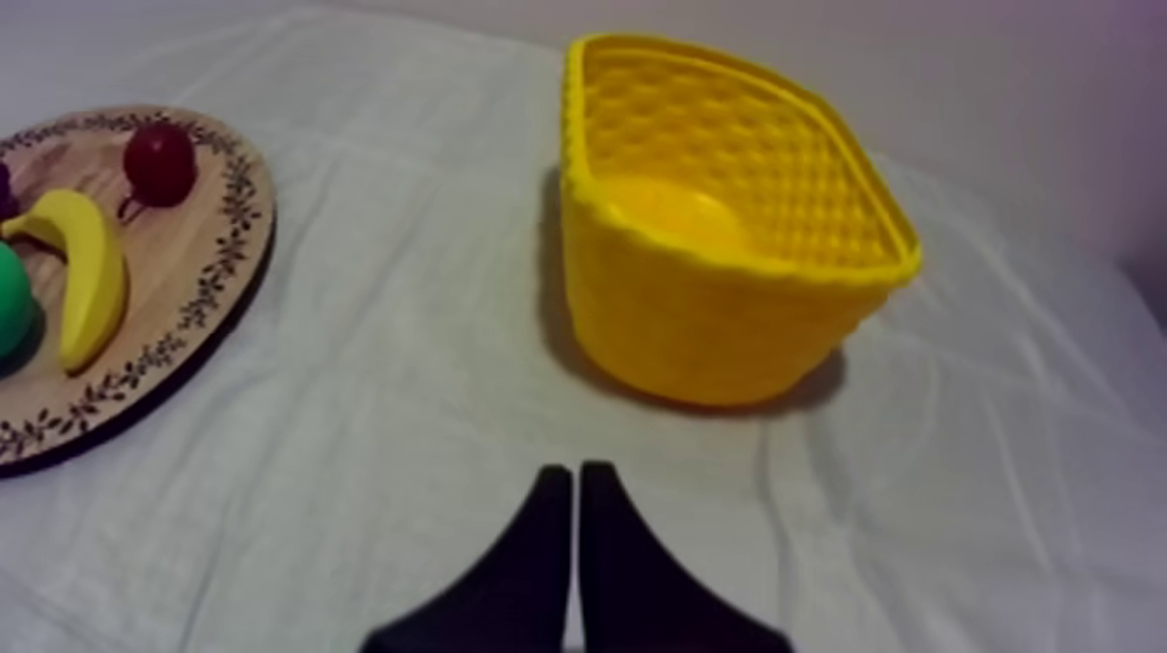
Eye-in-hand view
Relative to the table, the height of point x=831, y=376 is 0.0 centimetres.
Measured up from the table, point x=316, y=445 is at 0.0 centimetres.
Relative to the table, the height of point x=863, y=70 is 7.1 centimetres.
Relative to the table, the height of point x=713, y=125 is 5.3 centimetres.
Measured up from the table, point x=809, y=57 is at 6.4 centimetres.
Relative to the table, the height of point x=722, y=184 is 1.6 centimetres.
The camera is 25.4 centimetres above the table.
